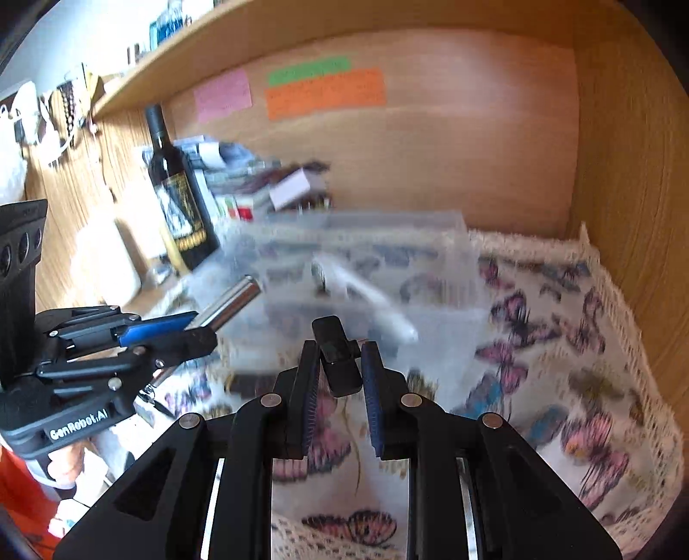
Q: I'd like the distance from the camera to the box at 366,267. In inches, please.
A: 13.1in
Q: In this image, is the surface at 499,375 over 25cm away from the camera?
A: No
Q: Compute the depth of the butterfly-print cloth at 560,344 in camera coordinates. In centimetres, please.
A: 18.4cm
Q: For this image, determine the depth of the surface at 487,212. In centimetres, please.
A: 37.3cm
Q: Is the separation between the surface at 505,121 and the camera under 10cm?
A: No
